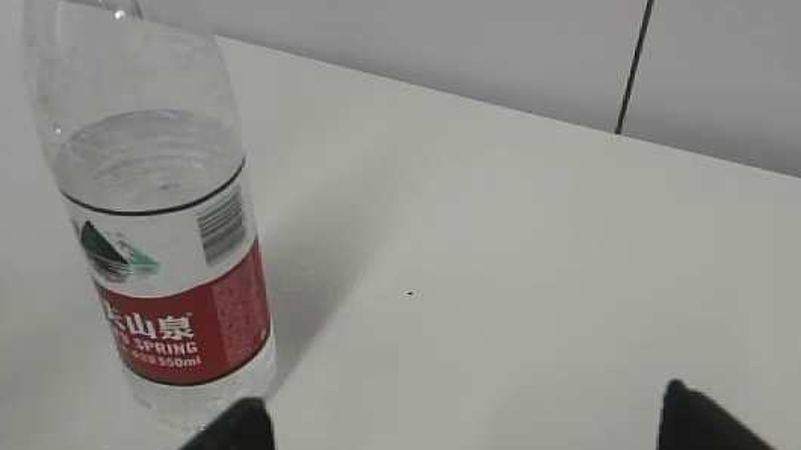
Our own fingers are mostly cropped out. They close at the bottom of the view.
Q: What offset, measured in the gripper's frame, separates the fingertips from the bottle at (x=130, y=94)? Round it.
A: 10 centimetres left, 3 centimetres up, 14 centimetres forward
